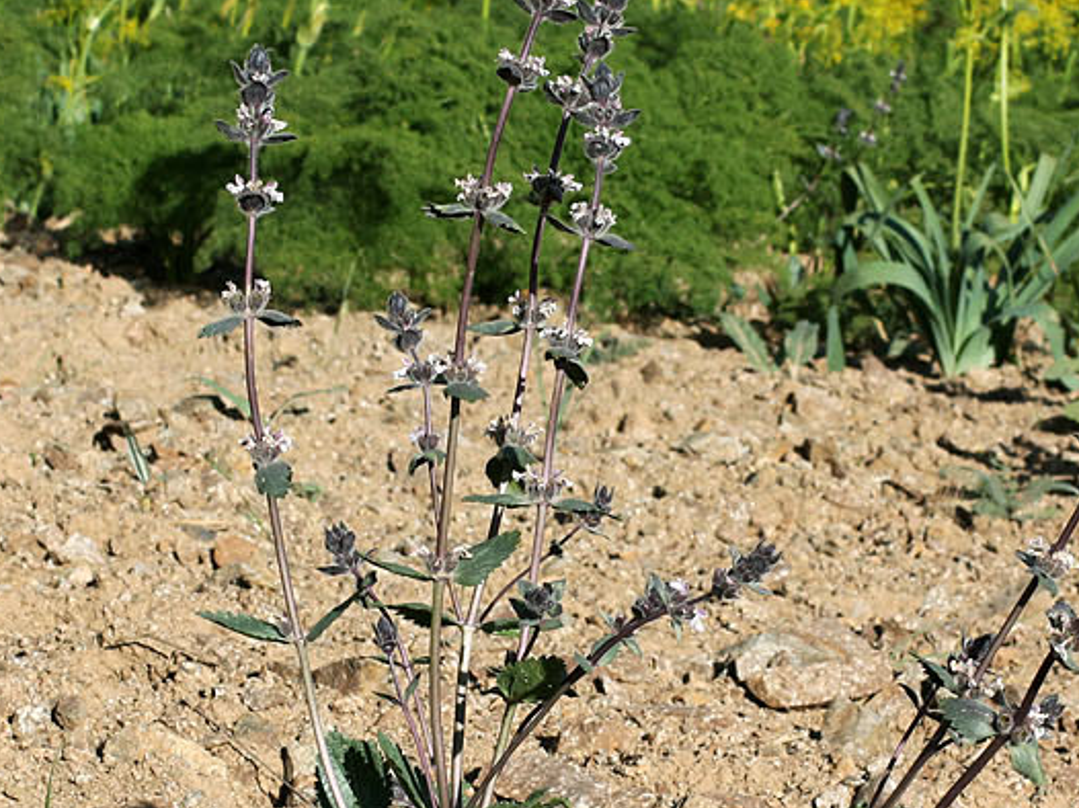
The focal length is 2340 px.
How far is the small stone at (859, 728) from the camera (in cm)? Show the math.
Opposite edges: (822, 728), (904, 727)
Real size ≈ 12.6 cm
Apparent size = √((904 − 822)² + (728 − 727)²) = 82 px
Depth = focal length × real size ÷ apparent size = 2340 × 12.6 ÷ 82 = 359.6 cm
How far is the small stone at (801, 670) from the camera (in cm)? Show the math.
Opposite edges: (734, 676), (880, 654)
Real size ≈ 23.3 cm
Apparent size = √((880 − 734)² + (676 − 654)²) = 148 px
Depth = focal length × real size ÷ apparent size = 2340 × 23.3 ÷ 148 = 368.4 cm
